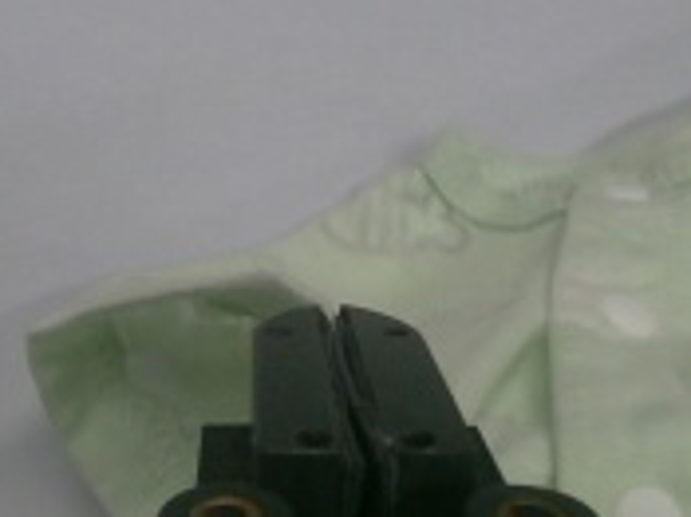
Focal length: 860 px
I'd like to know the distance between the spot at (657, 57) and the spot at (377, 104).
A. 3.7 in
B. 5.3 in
A
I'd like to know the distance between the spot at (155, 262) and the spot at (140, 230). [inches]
0.3 in
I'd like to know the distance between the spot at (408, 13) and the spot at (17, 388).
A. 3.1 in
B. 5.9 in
B
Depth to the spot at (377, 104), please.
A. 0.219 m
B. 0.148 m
A
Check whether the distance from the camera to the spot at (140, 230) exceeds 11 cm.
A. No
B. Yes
B
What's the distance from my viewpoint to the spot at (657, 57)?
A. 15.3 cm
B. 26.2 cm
B
